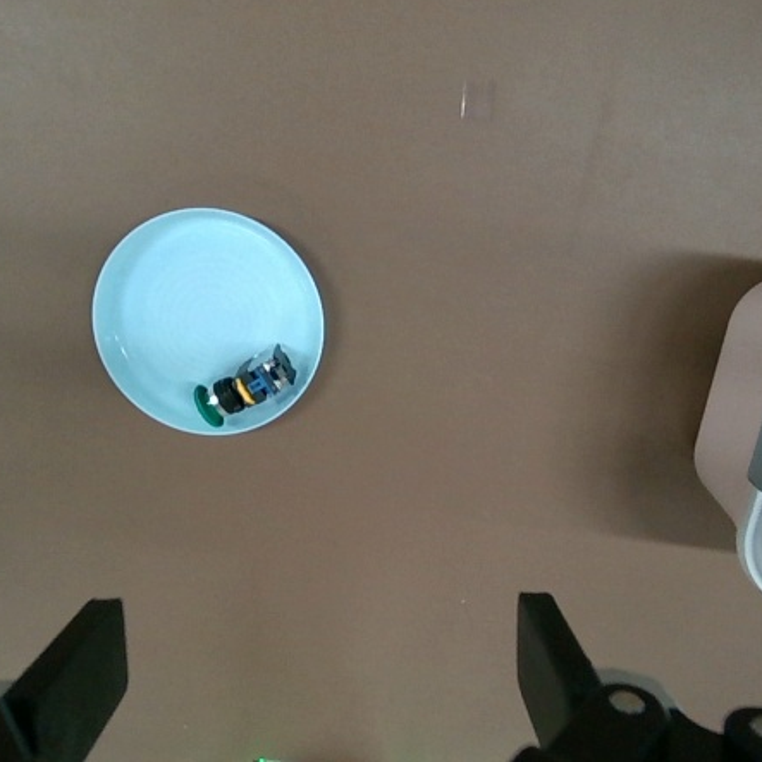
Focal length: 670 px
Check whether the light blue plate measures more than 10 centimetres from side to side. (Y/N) Y.
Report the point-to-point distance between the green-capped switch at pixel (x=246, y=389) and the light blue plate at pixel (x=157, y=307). My estimate is 10.3 centimetres.
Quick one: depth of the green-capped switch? Its depth is about 52.4 centimetres.
